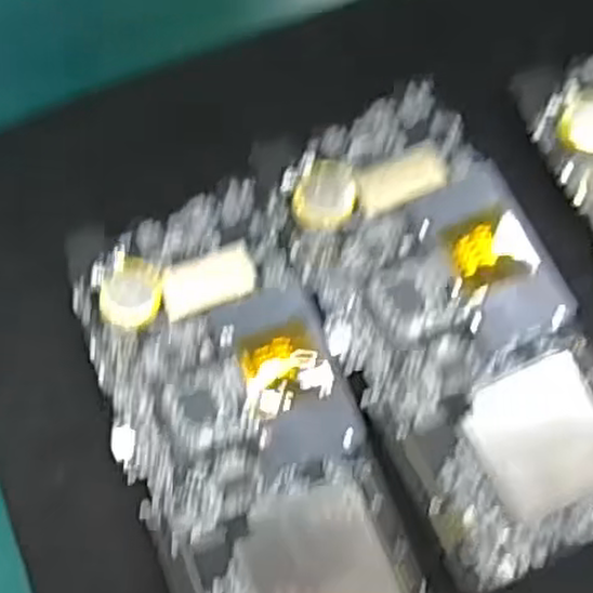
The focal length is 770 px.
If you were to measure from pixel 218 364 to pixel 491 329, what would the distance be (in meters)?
0.090

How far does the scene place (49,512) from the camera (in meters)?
0.241

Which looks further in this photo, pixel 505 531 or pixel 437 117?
pixel 437 117

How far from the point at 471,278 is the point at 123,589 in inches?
5.91

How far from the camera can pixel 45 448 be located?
244mm

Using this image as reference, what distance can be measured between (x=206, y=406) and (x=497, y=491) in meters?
0.094

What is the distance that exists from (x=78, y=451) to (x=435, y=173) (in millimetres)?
152

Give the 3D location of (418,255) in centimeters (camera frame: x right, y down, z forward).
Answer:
(3.9, -1.4, 26.6)

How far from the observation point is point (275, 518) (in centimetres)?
24.3

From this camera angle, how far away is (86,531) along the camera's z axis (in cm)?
24.1

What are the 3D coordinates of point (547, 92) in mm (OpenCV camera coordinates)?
(86, -72, 284)

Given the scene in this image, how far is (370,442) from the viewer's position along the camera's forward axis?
0.252 meters

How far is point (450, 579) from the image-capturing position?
0.248 metres

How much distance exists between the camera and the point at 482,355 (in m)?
0.261

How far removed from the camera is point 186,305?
0.830 ft

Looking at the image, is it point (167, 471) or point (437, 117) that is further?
point (437, 117)

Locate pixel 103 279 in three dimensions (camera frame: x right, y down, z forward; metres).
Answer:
(-0.065, -0.006, 0.252)

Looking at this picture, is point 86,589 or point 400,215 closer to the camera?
point 86,589

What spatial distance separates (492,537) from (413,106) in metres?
0.145

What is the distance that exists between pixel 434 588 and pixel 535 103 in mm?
166

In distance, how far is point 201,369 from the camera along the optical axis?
0.823 ft
